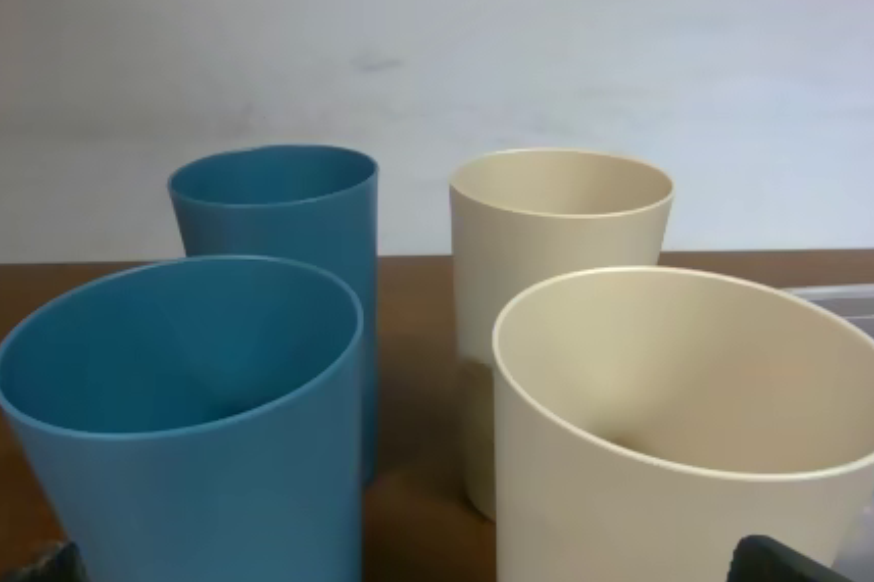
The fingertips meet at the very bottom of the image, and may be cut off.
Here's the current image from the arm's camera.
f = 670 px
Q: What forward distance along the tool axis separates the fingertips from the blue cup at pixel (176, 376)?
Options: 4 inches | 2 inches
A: 4 inches
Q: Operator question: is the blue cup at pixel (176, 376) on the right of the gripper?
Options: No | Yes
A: No
